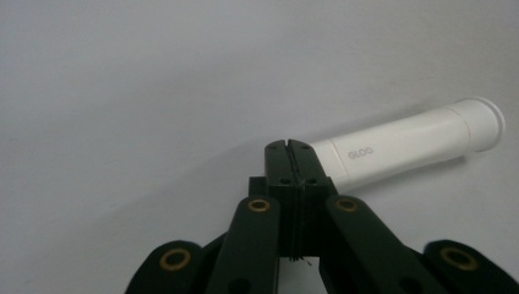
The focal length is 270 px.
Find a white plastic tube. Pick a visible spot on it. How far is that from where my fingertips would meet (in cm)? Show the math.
Where the fingertips would meet: at (283, 162), depth ≈ 11.2 cm
White plastic tube: at (433, 137), depth ≈ 10.1 cm
Forward = object depth - fingertip depth = 10.1 - 11.2 = -1.1 cm
Right of the fingertips ≈ 5.7 cm
Down from the fingertips ≈ -1.0 cm
Total distance = sqrt(forward^2 + right^2 + down^2) = sqrt((-1.1)^2 + 5.7^2 + (-1.0)^2) = 5.9 cm
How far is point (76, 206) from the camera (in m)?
0.100
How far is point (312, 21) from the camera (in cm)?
16.6
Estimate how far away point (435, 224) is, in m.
0.114
